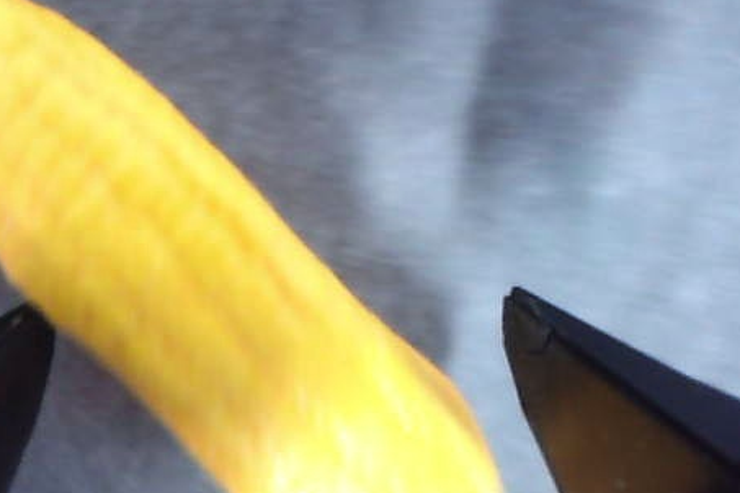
Does the yellow ribbed corn cob located at (106, 206) appear on the right-hand side relative to the gripper?
Answer:
no
To aim straight at the yellow ribbed corn cob located at (106, 206), how far up or down in the gripper's frame should the gripper travel (inches)?
Answer:
1.0 inches up
